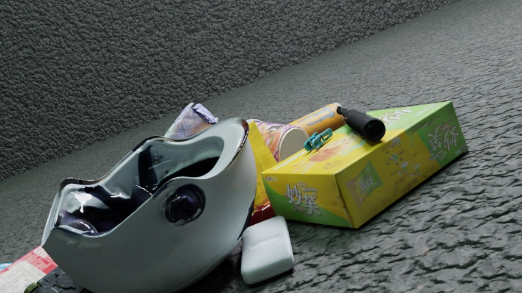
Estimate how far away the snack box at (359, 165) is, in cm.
70.0
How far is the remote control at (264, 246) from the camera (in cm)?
62.0
